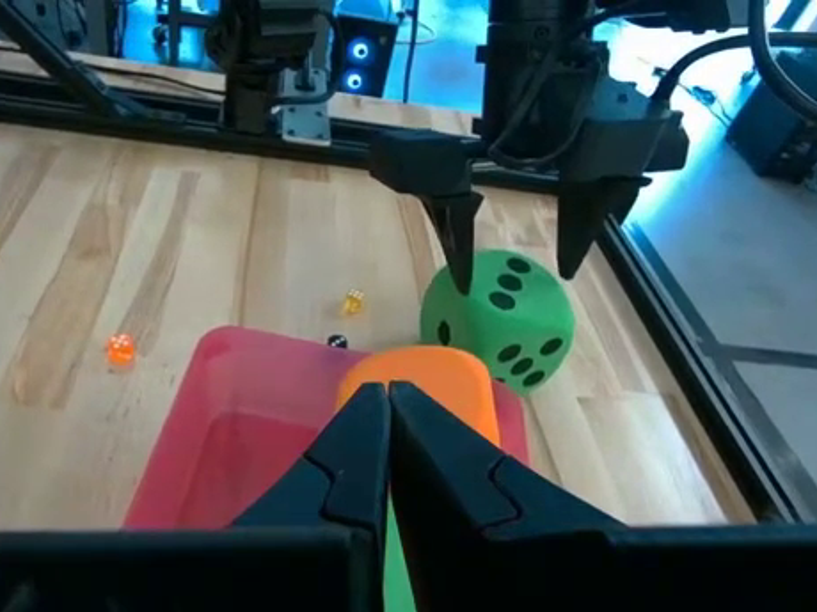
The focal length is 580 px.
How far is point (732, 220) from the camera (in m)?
2.556
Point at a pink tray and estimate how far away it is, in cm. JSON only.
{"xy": [253, 405], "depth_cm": 37.1}
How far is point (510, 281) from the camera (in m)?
0.383
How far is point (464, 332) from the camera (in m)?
0.375
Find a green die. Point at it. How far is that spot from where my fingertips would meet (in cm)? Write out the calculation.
Where the fingertips would meet: at (399, 415), depth ~ 10.9 cm
Green die: at (510, 321), depth ~ 36.1 cm
Ahead = object depth - fingertip depth = 36.1 - 10.9 = 25.2 cm
Right of the fingertips ~ 9.4 cm
Down from the fingertips ~ -1.5 cm
Total distance = sqrt(ahead**2 + right**2 + down**2) = sqrt(25.2**2 + 9.4**2 + (-1.5)**2) = 26.9 cm
